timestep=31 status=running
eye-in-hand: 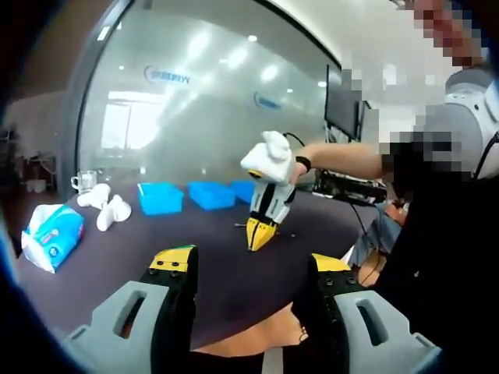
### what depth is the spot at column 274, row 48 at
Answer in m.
0.910

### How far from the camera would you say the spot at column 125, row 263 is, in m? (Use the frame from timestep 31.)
0.174

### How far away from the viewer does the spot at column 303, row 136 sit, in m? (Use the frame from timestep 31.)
1.279

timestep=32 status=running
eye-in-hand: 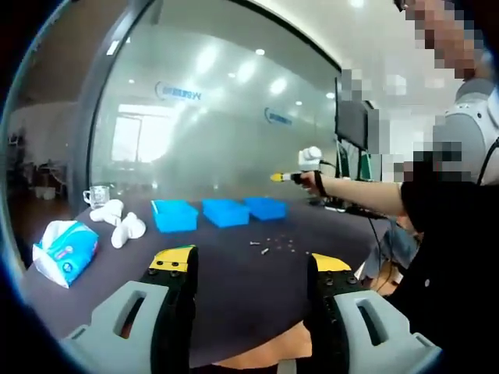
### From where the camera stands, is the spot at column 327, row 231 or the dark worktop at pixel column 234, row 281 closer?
dark worktop at pixel column 234, row 281

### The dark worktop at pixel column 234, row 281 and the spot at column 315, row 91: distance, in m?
1.480

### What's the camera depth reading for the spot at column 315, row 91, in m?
1.218

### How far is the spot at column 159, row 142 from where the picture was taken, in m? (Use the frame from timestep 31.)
0.647

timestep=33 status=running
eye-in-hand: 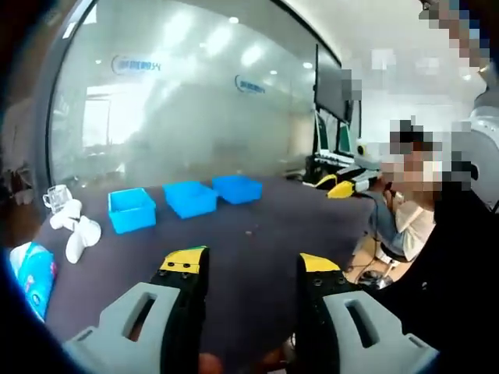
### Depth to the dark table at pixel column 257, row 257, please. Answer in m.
0.284

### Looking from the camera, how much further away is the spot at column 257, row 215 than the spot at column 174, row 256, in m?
0.381

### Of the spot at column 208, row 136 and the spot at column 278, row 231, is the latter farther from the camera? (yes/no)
No

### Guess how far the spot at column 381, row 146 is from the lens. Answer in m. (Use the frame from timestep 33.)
0.287

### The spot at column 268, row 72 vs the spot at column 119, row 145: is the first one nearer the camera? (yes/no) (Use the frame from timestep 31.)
No

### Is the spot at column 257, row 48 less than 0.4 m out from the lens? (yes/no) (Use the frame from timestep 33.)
No

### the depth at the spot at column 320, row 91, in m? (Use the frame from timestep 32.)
1.257

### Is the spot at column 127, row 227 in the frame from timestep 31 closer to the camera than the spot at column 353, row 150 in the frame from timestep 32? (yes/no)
Yes

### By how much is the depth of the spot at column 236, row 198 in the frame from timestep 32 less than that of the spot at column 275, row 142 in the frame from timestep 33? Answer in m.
0.159

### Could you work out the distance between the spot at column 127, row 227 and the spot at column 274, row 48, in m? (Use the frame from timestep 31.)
1.317

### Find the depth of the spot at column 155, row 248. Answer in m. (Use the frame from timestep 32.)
0.293

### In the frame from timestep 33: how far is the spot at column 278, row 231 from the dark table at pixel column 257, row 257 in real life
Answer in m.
0.118

